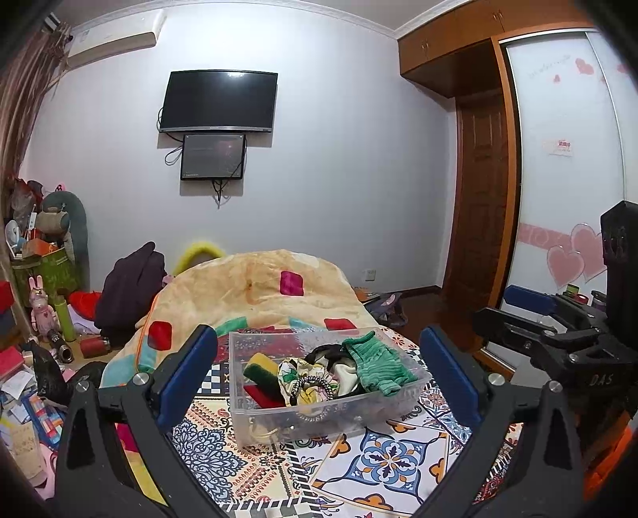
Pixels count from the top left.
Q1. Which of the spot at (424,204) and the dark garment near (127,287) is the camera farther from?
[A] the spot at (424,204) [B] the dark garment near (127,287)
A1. A

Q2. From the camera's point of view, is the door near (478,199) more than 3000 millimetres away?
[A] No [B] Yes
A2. A

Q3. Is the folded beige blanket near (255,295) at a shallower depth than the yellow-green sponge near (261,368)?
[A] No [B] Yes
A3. A

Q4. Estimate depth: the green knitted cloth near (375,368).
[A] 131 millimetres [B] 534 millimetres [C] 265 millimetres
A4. C

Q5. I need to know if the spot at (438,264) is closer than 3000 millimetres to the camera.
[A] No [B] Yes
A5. B

